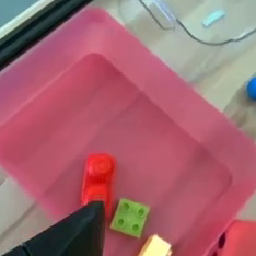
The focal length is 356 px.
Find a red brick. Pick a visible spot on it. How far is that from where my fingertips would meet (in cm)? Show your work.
Where the fingertips would meet: pixel (193, 213), depth ~ 11.0 cm
Red brick: pixel (98, 175), depth ~ 34.9 cm
Ahead = object depth - fingertip depth = 34.9 - 11.0 = 23.9 cm
Right of the fingertips ~ -7.1 cm
Down from the fingertips ~ 0.4 cm
Straight-line distance = sqrt(ahead**2 + right**2 + down**2) = sqrt(23.9**2 + (-7.1)**2 + 0.4**2) = 24.9 cm
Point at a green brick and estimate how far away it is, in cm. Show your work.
Location: (130, 216)
Edge pixels: (124, 233), (135, 201)
Size in pixels = sqrt((135 - 124)**2 + (233 - 201)**2) = 34 px
Real size ~ 3.4 cm
Depth = focal length * real size / size in pixels = 356 * 3.4 / 34 = 35.6 cm
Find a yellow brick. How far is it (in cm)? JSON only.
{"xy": [154, 253], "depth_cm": 34.4}
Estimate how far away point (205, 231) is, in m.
0.382
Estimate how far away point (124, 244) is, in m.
0.371
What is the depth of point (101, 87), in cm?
41.7
